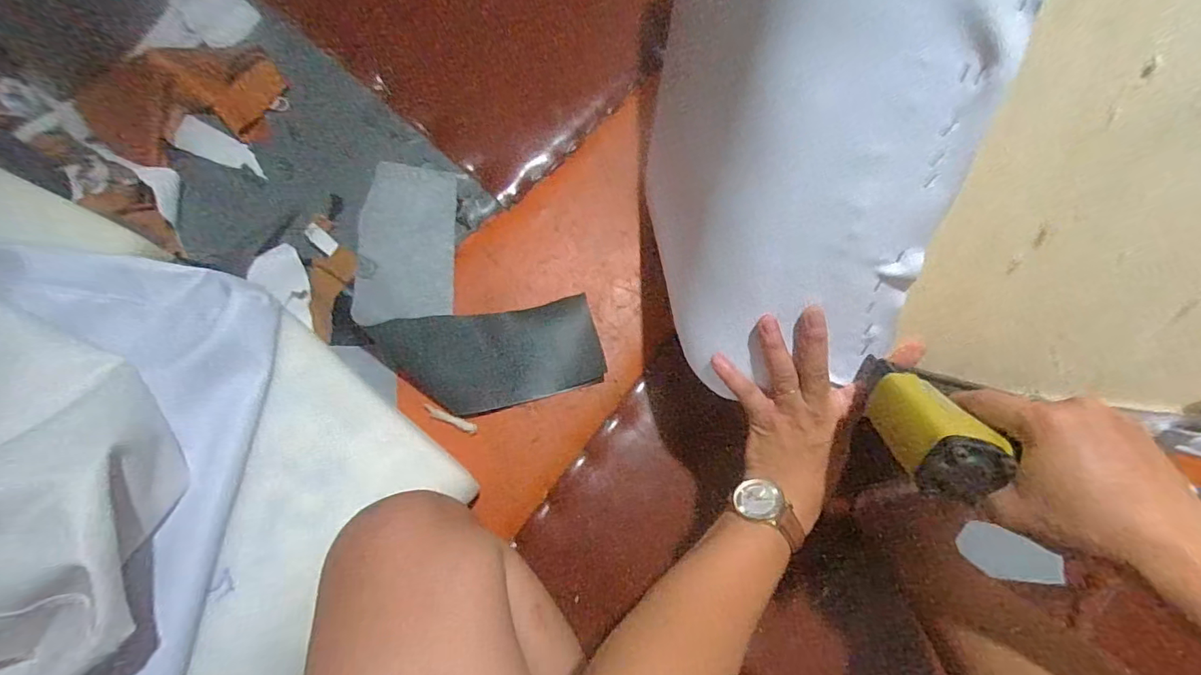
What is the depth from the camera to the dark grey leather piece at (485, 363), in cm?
60.7
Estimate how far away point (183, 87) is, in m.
0.665
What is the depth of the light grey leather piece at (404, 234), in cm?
63.2
